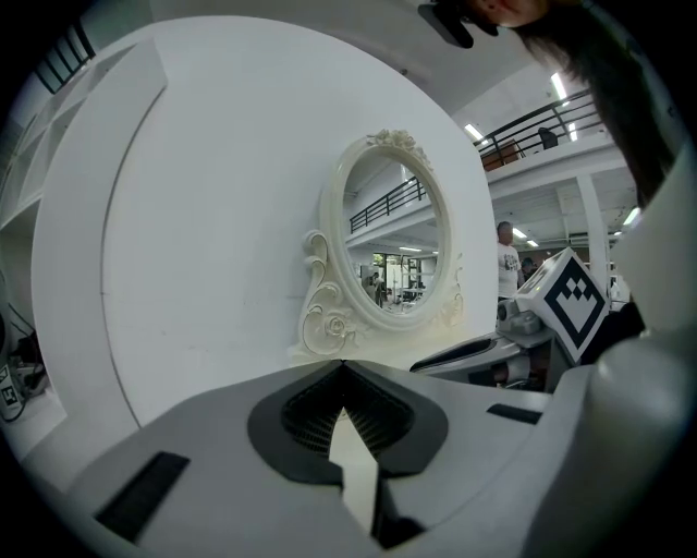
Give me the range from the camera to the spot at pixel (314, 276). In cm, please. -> 39.0 centimeters.
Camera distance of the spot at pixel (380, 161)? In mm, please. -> 475 millimeters.
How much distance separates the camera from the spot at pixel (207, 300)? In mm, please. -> About 338 millimeters.
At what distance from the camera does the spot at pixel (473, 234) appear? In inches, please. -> 26.4 inches, roughly.
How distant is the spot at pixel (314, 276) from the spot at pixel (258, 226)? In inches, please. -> That's roughly 7.7 inches.
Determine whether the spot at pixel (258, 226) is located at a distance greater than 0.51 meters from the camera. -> nope
